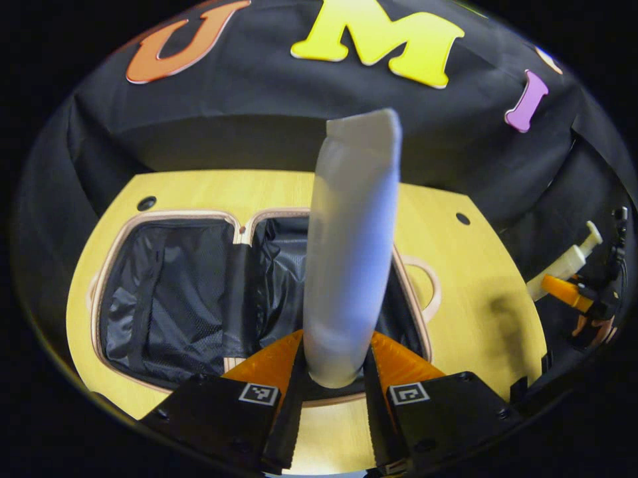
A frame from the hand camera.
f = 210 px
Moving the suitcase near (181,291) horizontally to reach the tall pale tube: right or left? Right
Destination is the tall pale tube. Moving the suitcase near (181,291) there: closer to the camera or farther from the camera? Closer
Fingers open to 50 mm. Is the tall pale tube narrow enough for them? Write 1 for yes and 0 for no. 1
